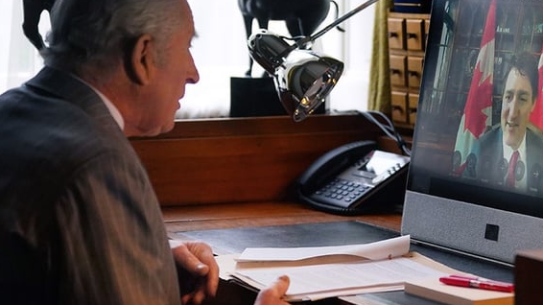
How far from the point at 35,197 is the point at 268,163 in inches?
46.8

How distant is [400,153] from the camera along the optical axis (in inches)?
94.0

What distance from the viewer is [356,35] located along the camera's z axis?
2.75 metres

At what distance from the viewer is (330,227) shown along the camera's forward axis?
6.48ft

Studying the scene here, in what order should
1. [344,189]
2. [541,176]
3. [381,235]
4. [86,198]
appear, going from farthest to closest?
[344,189] → [381,235] → [541,176] → [86,198]

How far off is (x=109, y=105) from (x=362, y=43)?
4.75 ft

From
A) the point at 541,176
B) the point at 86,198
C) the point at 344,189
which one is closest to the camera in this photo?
the point at 86,198

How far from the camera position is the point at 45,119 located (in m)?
1.33

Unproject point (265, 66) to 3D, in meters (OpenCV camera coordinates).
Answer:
(-0.01, -0.16, 1.91)

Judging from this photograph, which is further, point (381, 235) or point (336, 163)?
point (336, 163)

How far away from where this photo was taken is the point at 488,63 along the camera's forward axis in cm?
168

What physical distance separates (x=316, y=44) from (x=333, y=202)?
0.59m

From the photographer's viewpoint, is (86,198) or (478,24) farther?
(478,24)

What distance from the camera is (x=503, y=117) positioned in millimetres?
1638

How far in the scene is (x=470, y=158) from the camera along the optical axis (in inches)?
66.5

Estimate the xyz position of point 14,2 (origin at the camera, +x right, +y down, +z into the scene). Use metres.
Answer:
(-0.57, -0.34, 2.32)

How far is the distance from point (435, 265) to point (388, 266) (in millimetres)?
73

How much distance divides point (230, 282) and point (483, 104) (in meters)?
0.51

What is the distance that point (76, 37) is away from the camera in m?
1.39

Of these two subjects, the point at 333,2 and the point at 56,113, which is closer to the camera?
the point at 56,113

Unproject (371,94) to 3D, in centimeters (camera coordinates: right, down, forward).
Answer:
(26, -15, 262)

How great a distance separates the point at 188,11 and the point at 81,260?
0.43 m

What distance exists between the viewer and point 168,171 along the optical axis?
2.29 meters
